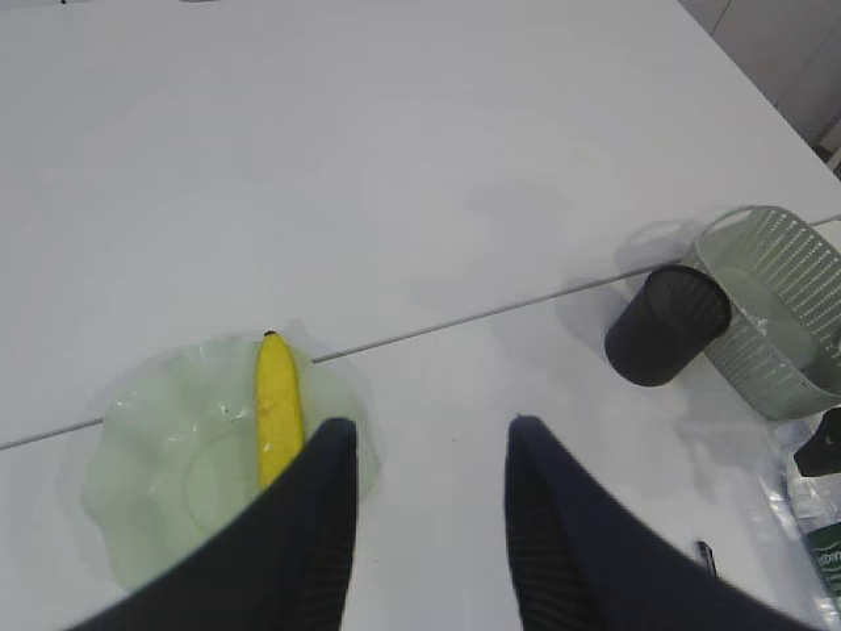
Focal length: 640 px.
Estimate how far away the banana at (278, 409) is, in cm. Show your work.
True span ≈ 3.7 cm
Edge pixels: (257, 410), (301, 408)
Apparent span = √((301 − 257)² + (410 − 408)²) = 44 px
Depth = focal length × true span ÷ apparent span = 640 × 3.7 ÷ 44 = 53.8 cm
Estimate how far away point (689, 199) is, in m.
0.824
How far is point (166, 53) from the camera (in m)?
0.841
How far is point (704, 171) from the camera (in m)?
0.858
